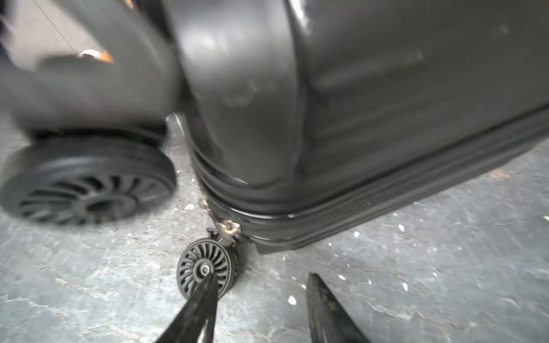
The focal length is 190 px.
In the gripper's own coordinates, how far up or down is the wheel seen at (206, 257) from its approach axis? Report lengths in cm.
down by 5.9 cm

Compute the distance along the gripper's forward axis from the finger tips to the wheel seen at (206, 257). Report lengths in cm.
6.3 cm

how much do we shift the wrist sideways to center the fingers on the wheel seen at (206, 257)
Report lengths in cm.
left by 5.6 cm

